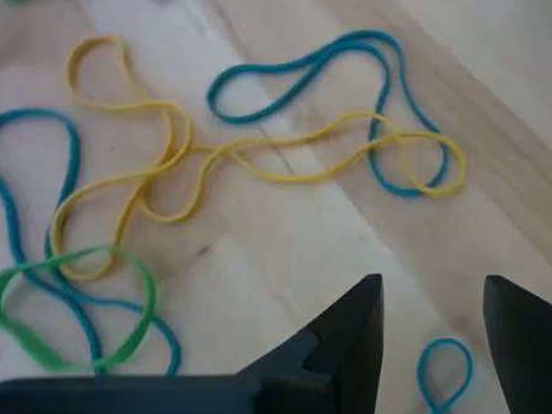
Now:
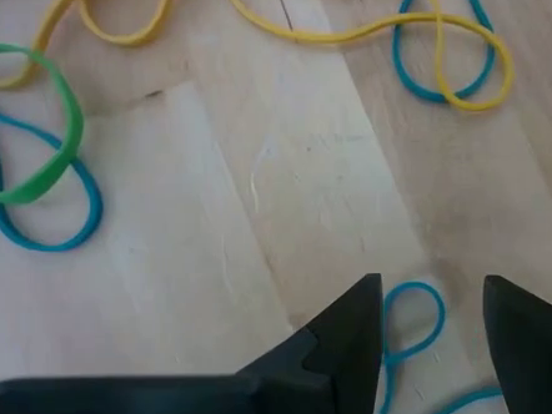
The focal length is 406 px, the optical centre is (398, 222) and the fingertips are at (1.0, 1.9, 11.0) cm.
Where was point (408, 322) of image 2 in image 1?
[444, 375]
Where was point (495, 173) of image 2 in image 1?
[476, 235]
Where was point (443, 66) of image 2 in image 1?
[412, 168]
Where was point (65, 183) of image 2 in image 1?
[149, 338]
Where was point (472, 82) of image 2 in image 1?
[437, 173]
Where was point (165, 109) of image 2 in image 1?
[213, 259]
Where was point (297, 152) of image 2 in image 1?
[318, 262]
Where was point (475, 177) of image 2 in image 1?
[461, 242]
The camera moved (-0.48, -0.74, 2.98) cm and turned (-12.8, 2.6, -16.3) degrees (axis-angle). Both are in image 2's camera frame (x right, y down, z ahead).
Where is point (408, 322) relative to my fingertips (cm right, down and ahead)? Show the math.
In image 1: (444, 375)
Lens distortion: small
Corrected for the turn = (444, 375) rotated by (12.8, -2.6, 16.3) degrees = (394, 283)
Disparity in y = 283 − 322 = -39 px
Pixels from centre = 283 − 222 = 61 px
Depth = (focal length × move down − pixels from centre × move ahead) ÷ disparity = (406 × (-0.74) − 61 × 2.98) ÷ (-39) = (-300.44 − 181.78) ÷ (-39) = -482.22 ÷ (-39) = 12.4 cm
Right of the camera = (x − centre x) × depth ÷ focal length = (408 − 398) × 12.4 ÷ 406 = 0.3 cm
Down from the camera = (y − centre y) × depth ÷ focal length = (322 − 222) × 12.4 ÷ 406 = 3.1 cm
From the fingertips = (right, down, depth) − fingertips = (0.3, 3.1, 12.4) − (1.0, 1.9, 11.0) = (-0.7, 1.2, 1.4) cm
If I closed now, would that point be between the fingertips? maybe
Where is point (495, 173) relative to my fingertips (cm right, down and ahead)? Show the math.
In image 1: (476, 235)
Lens distortion: small
Corrected for the turn = (476, 235) rotated by (12.8, -2.6, 16.3) degrees = (464, 164)
Disparity in x = 464 − 495 = -31 px
Pixels from centre = 464 − 398 = 66 px
Depth = (focal length × move right − pixels from centre × move ahead) ÷ disparity = (406 × (-0.48) − 66 × 2.98) ÷ (-31) = (-194.88 − 196.68) ÷ (-31) = -391.56 ÷ (-31) = 12.6 cm
Right of the camera = (x − centre x) × depth ÷ focal length = (495 − 398) × 12.6 ÷ 406 = 3.0 cm
Down from the camera = (y − centre y) × depth ÷ focal length = (173 − 222) × 12.6 ÷ 406 = -1.5 cm
From the fingertips = (right, down, depth) − fingertips = (3.0, -1.5, 12.6) − (1.0, 1.9, 11.0) = (2.0, -3.4, 1.6) cm
If I closed now, would that point be between the fingertips? no
